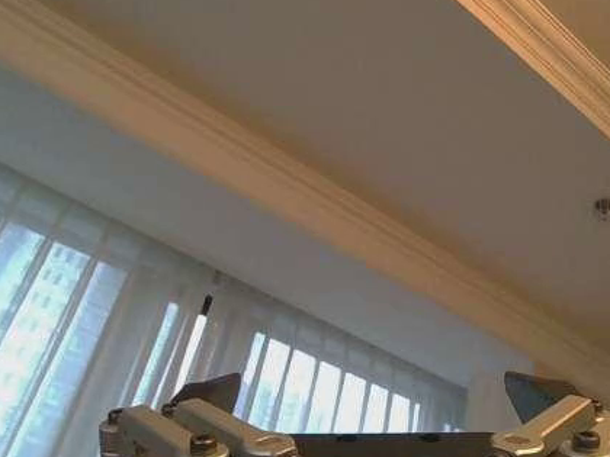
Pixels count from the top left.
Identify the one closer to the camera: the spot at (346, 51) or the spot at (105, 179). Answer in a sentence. Of the two, the spot at (346, 51) and the spot at (105, 179), the one nearest the camera is the spot at (346, 51).
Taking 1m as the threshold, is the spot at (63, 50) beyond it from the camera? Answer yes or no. Yes
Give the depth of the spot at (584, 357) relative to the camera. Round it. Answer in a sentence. Seen from the camera, the spot at (584, 357) lies at a depth of 2.7m.
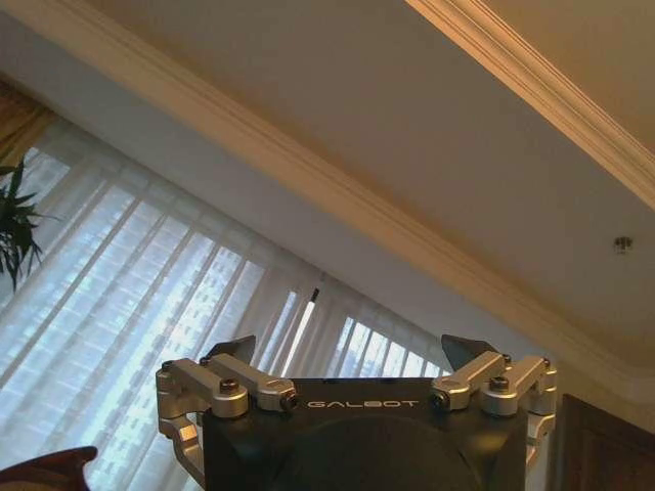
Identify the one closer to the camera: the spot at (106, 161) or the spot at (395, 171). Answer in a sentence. Of the two, the spot at (106, 161) and the spot at (395, 171), the one nearest the camera is the spot at (395, 171).
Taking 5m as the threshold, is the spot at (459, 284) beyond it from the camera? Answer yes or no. No
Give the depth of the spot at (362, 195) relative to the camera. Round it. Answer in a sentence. Seen from the camera, the spot at (362, 195) lies at a depth of 2.1m.
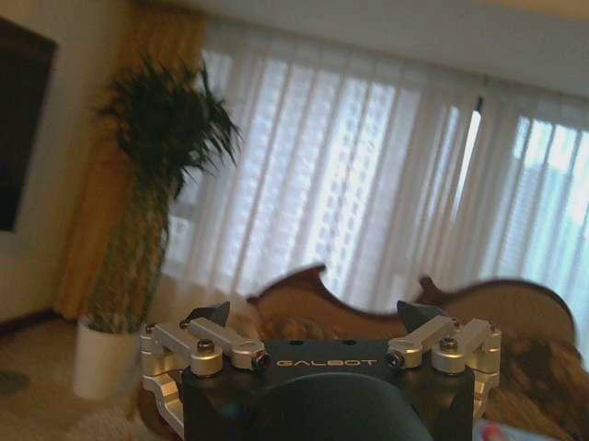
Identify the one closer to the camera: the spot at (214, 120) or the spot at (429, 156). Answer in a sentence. Of the two, the spot at (214, 120) and the spot at (429, 156), the one nearest the camera is the spot at (214, 120).
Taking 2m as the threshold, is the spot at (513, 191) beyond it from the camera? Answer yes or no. Yes
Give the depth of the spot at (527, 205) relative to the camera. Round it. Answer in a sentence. Seen from the camera, the spot at (527, 205) lies at a depth of 2.5m.
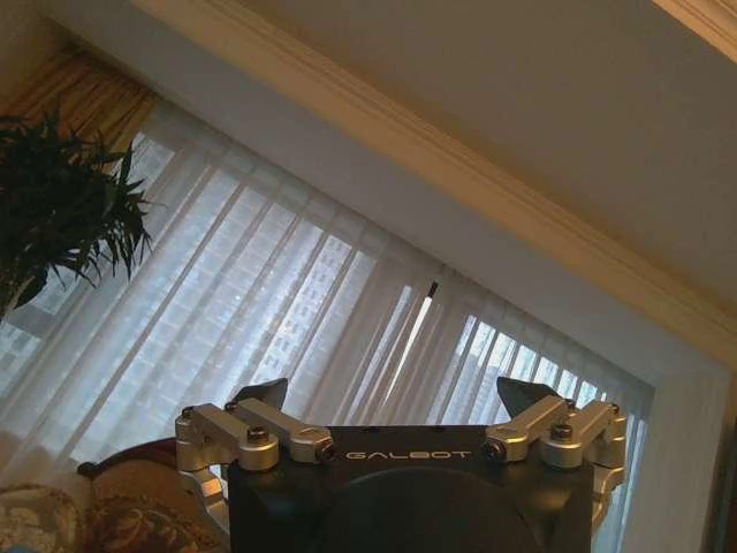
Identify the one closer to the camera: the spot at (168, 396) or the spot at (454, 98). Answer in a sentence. Of the two, the spot at (168, 396) and the spot at (454, 98), the one nearest the camera is the spot at (454, 98).
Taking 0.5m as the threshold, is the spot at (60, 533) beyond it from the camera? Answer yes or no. Yes
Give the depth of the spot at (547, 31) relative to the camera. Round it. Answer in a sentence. Seen from the camera, the spot at (547, 31) lies at a depth of 1.4m.
